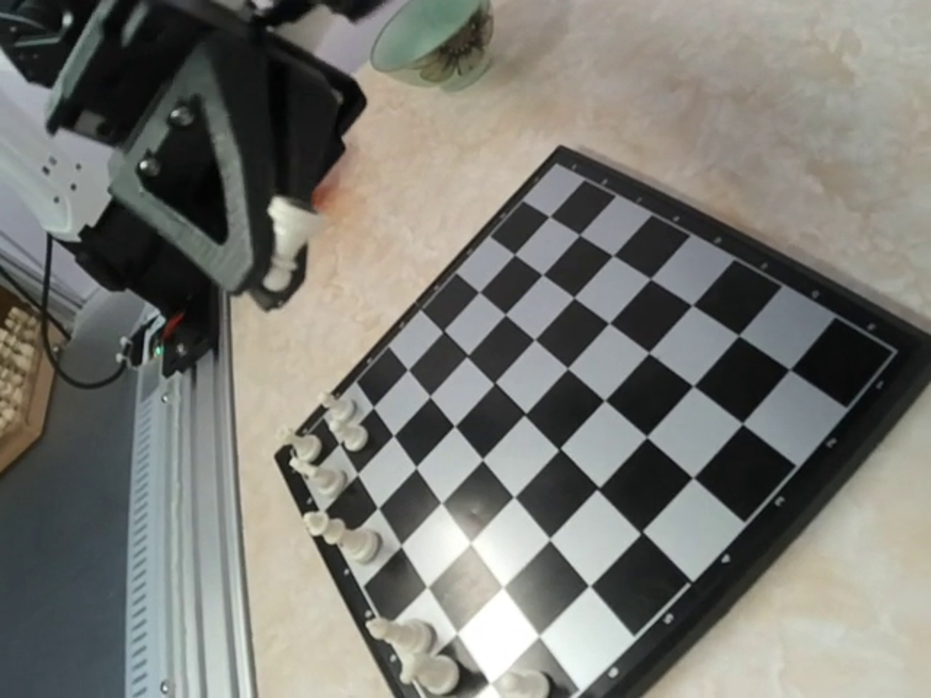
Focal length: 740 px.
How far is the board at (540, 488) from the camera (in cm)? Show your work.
Real span ≈ 24.9 cm
Edge pixels: (420, 619), (764, 246)
Apparent span = √((764 - 420)² + (619 - 246)²) = 507 px
Depth = focal length · real span / apparent span = 740 · 24.9 / 507 = 36.3 cm
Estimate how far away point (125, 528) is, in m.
0.586
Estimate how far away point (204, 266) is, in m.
0.210
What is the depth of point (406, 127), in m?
0.650
